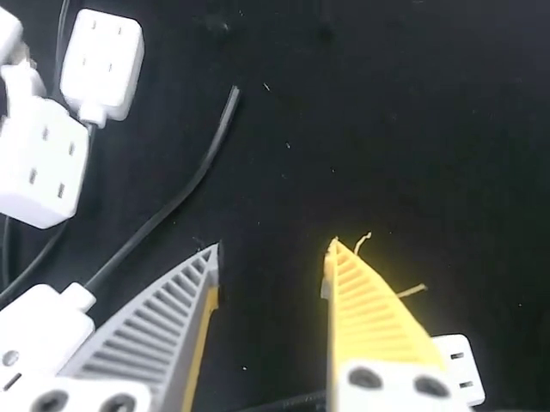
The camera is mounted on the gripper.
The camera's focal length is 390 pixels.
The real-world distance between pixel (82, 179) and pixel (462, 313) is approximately 20 cm.
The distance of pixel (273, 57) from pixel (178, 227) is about 13 cm.
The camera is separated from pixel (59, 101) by 19 cm.
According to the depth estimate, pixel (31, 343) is 14 cm from the camera.
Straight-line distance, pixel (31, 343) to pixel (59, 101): 11 cm.
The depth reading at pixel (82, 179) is 17 cm.
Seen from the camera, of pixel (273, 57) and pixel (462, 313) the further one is pixel (273, 57).
